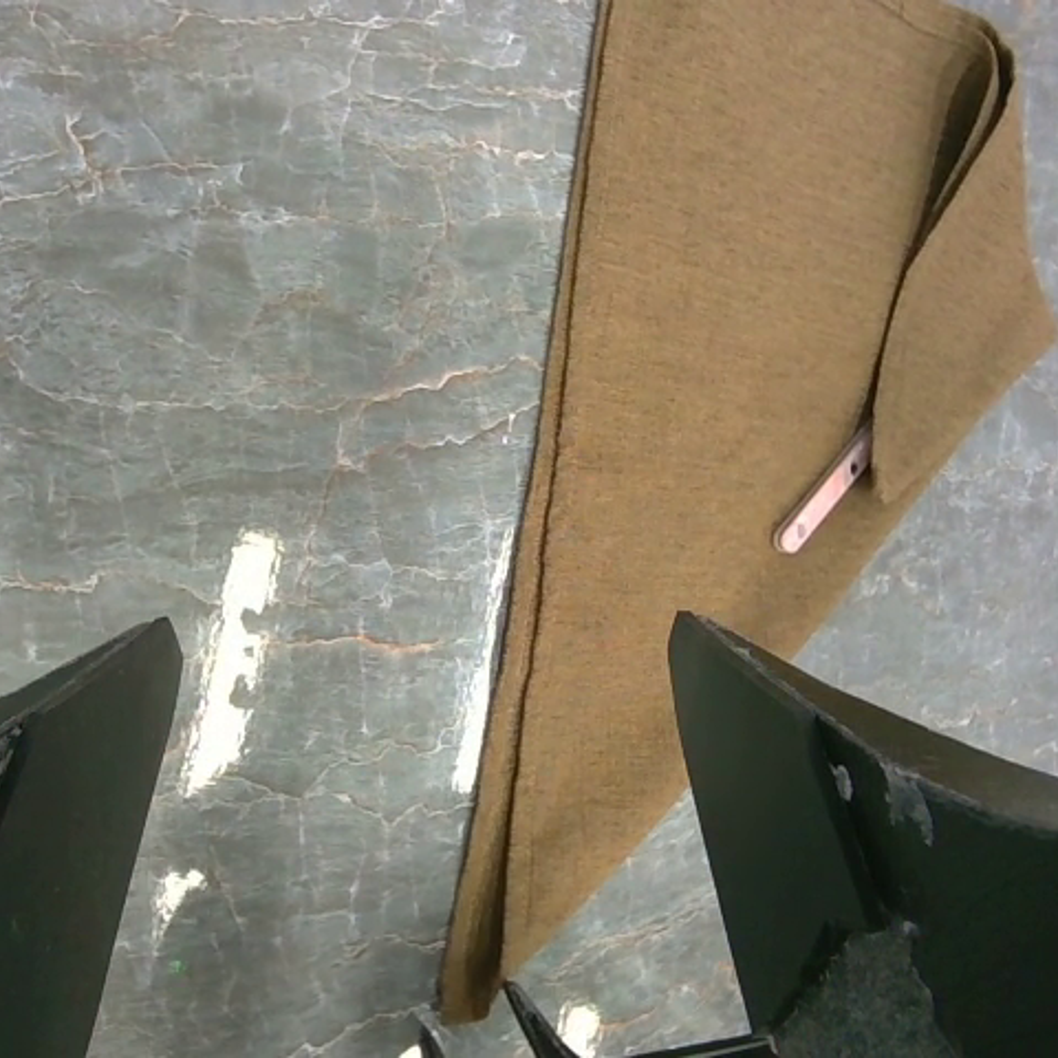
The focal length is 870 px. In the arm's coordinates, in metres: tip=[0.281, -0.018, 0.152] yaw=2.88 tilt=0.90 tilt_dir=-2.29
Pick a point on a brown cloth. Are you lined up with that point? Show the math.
Brown cloth: pixel (799, 254)
Going straight down, the gripper lands at: (207, 550)
Error right in the image ≈ 0.270 m
Error up in the image ≈ 0.118 m
Image right, in the arm's axes = (cos(yaw), sin(yaw)) = (cos(2.88), sin(2.88)) = (-0.966, 0.259)
Image up, in the arm's axes = (-sin(yaw), cos(yaw)) = (-0.259, -0.966)
Move = error right × image right + error up × image up = 0.270 × (-0.966, 0.259) + 0.118 × (-0.259, -0.966) = (-0.291, -0.044) m
Target = tip + move = (0.281, -0.018) + (-0.291, -0.044) = (-0.010, -0.062) m
Distance to move = √((-0.291)² + (-0.044)²) = 0.294 m
Lined up (within 0.02 m)? 0.294 ≥ 0.02, so no
